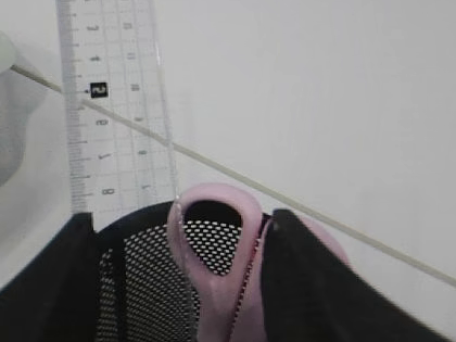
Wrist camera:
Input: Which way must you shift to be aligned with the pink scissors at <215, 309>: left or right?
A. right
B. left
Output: A.
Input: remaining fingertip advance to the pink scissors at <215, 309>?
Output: 1.9 cm.
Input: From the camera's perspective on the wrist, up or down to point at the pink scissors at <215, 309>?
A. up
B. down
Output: B.
